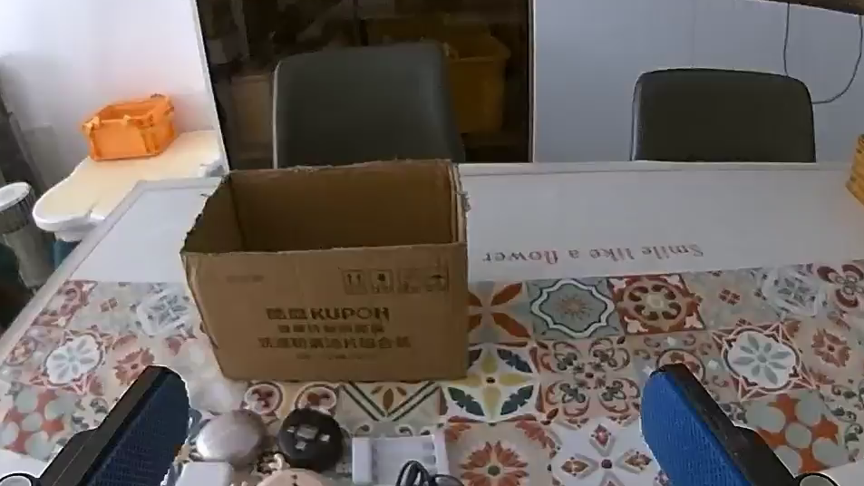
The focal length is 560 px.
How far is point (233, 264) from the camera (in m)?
0.42
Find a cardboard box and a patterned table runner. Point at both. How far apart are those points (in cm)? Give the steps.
Cardboard box: at (333, 274), depth: about 42.1 cm
Patterned table runner: at (801, 355), depth: about 45.2 cm
Gap across the image: about 46.2 cm
Depth gap = 45.2 - 42.1 = 3.1 cm
Total distance = sqrt(gap across the image^2 + depth gap^2) = sqrt(46.2^2 + 3.1^2) = 46.3 cm
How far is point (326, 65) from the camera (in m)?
1.14
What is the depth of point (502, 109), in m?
1.46
